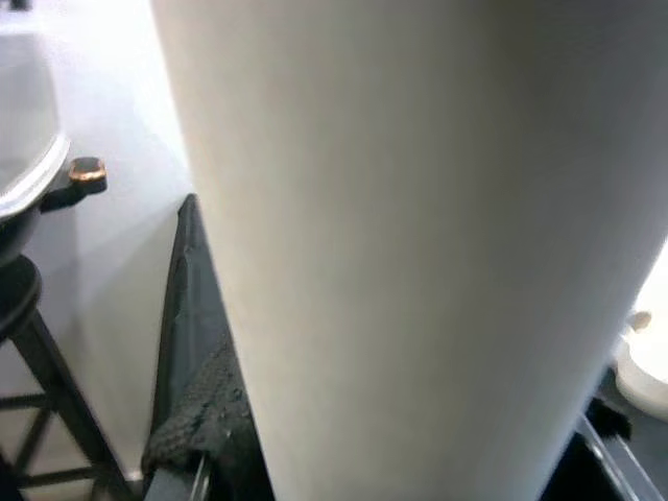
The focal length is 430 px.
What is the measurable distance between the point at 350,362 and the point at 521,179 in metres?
0.032

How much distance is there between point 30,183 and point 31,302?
134 mm

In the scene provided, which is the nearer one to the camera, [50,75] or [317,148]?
[317,148]

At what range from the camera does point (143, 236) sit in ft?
2.098

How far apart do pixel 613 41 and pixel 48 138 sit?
0.581 m

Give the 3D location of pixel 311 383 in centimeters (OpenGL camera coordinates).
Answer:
(-0.4, -2.0, -6.3)

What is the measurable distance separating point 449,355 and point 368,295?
1.3cm

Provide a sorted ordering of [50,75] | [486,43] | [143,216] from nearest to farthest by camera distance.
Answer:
[486,43] < [50,75] < [143,216]

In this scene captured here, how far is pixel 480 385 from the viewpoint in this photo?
57 millimetres

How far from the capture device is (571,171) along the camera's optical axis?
4.9cm

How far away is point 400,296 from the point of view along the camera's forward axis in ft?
0.173

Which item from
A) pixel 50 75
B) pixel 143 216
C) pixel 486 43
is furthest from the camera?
pixel 143 216

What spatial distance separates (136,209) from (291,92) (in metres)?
0.631

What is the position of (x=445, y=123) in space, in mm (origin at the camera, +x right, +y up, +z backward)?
(12, 13, -45)

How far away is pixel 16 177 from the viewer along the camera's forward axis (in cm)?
37.9

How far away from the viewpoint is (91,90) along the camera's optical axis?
525 millimetres

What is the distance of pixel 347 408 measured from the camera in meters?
0.063

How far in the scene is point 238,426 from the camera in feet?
0.220

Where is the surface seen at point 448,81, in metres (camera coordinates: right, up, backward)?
(0.012, 0.018, -0.045)

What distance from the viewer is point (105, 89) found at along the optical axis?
531 mm

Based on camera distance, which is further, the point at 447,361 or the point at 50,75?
the point at 50,75
